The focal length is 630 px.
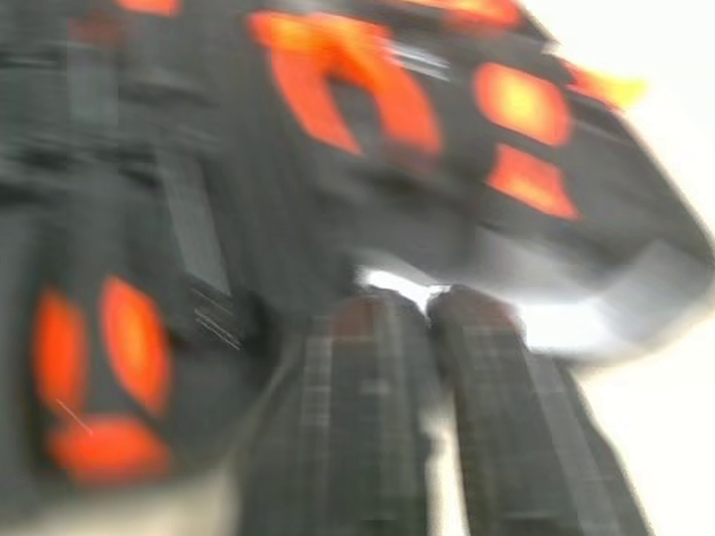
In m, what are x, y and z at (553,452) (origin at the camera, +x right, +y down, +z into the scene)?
(0.019, 0.018, 0.061)

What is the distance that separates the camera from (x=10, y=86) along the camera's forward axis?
0.217 m

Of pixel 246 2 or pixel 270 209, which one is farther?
pixel 246 2

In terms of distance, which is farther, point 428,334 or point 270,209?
point 270,209

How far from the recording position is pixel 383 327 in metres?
0.077

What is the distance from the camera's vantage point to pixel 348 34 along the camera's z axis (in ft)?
0.844

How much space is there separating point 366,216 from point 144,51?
10.6 cm

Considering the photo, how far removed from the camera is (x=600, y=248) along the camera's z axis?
0.672ft

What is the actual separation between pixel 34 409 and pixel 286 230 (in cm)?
8.2

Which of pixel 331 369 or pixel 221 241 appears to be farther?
pixel 221 241

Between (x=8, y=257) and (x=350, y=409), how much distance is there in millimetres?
139

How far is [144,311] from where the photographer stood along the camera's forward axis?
0.164 m

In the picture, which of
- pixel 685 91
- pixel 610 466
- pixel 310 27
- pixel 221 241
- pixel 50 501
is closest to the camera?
pixel 610 466

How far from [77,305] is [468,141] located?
0.462 ft

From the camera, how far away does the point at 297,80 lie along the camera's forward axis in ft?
0.765

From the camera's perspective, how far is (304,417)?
63 mm

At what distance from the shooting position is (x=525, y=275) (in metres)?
0.192

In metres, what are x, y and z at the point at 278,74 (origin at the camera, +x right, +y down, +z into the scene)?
(-0.030, -0.072, 0.232)

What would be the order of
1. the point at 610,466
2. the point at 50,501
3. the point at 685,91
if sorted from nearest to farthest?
1. the point at 610,466
2. the point at 50,501
3. the point at 685,91

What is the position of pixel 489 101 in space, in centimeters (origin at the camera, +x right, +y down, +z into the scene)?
(5.0, -6.4, 23.6)

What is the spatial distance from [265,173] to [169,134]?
0.036 meters

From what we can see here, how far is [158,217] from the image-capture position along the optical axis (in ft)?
0.619

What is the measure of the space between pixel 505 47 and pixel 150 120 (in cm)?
14.9
